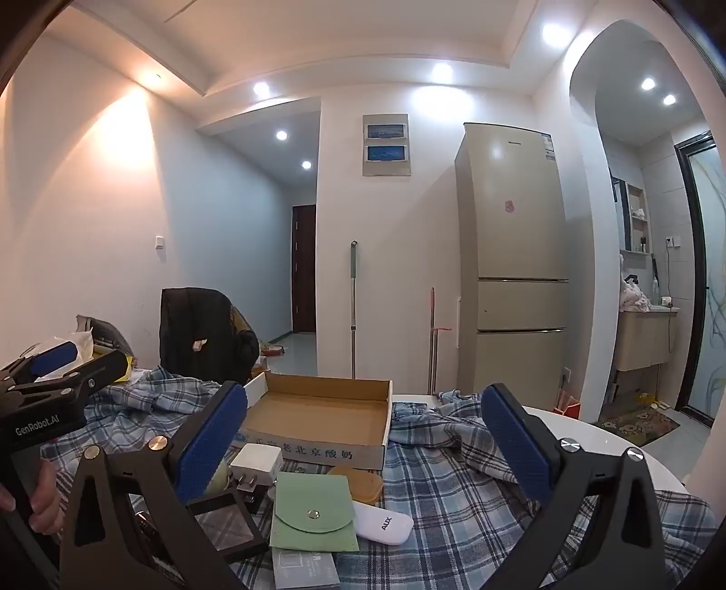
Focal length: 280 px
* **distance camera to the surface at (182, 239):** 203 centimeters
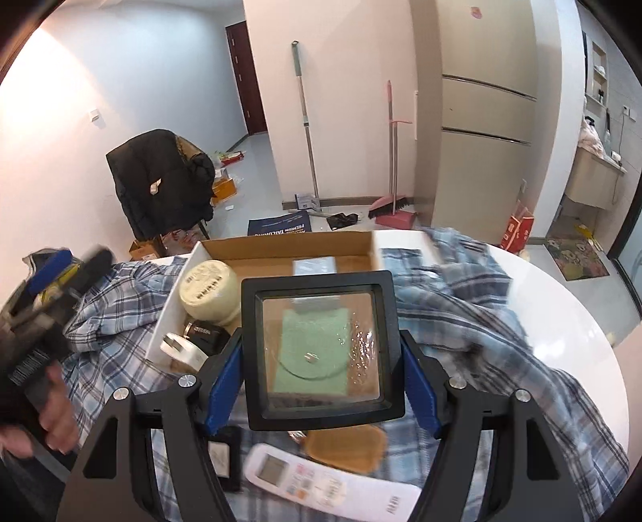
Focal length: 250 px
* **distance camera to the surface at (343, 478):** 14 centimeters
